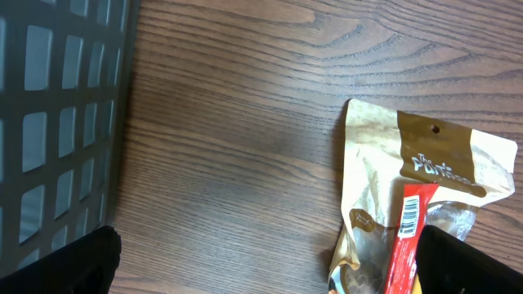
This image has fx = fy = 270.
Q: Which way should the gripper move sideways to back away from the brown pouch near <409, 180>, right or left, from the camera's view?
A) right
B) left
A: B)
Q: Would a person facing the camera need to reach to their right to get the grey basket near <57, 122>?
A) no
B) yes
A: B)
